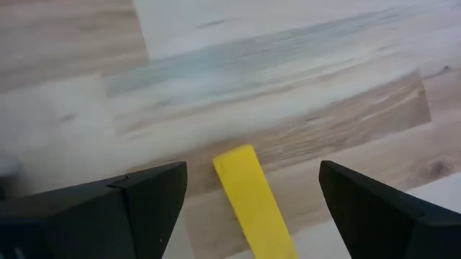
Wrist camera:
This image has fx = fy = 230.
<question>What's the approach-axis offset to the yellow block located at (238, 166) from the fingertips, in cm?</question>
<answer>Roughly 2.7 cm</answer>
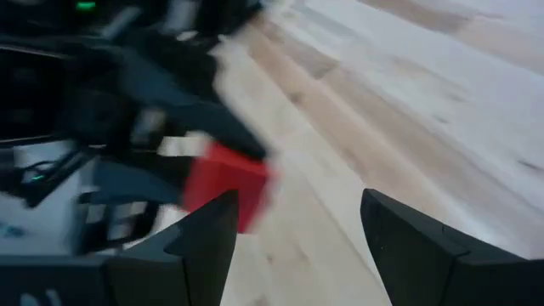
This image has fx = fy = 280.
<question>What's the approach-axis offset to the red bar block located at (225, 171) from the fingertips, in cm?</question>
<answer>Roughly 0.5 cm</answer>
